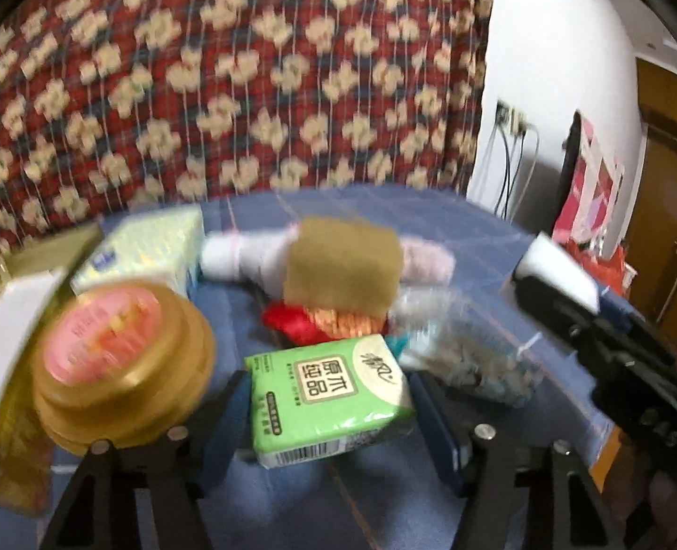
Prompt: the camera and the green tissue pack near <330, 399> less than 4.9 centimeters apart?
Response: No

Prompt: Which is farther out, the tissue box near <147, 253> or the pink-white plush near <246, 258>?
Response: The pink-white plush

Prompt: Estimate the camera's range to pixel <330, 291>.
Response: 16.2 centimeters

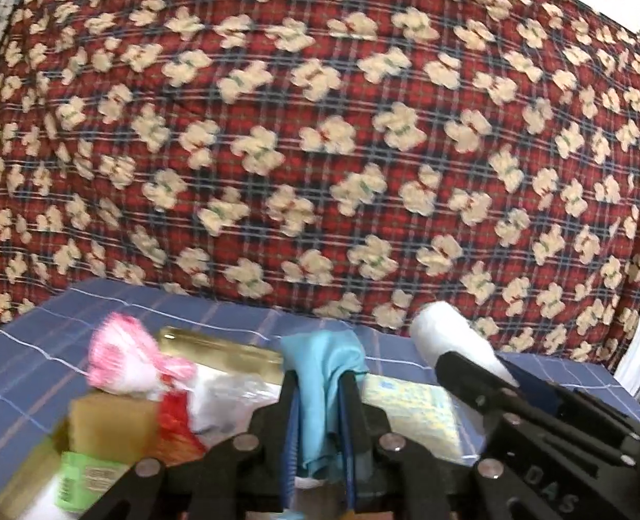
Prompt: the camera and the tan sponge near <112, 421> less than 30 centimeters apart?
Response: Yes

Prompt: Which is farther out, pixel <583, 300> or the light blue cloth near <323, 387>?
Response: Pixel <583, 300>

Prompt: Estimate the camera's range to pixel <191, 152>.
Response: 44.0 centimeters

